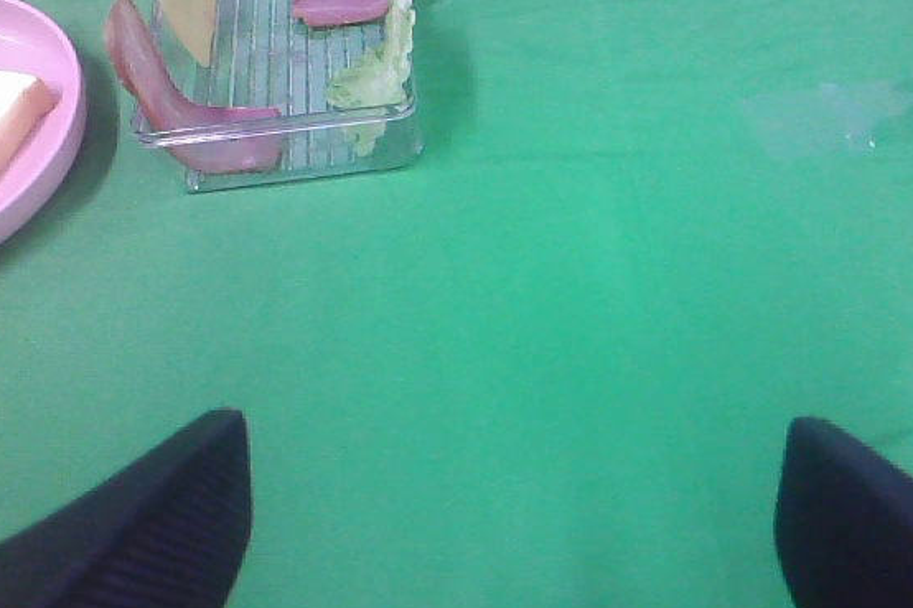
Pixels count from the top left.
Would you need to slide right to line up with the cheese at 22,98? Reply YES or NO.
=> NO
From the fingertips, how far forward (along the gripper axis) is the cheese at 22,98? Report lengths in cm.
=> 33.0 centimeters
